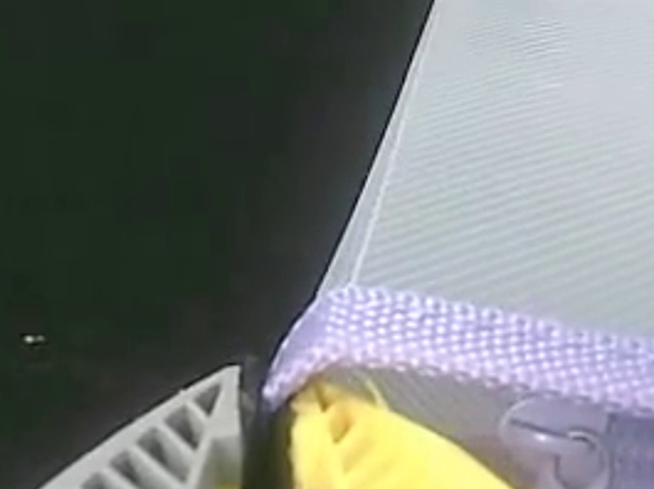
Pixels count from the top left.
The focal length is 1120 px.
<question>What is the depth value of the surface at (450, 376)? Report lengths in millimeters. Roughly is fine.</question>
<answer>125 mm</answer>
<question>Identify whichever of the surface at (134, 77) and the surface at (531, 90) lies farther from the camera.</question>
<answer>the surface at (134, 77)</answer>
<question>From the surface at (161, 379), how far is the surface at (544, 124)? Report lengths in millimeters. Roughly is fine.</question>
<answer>93 mm</answer>
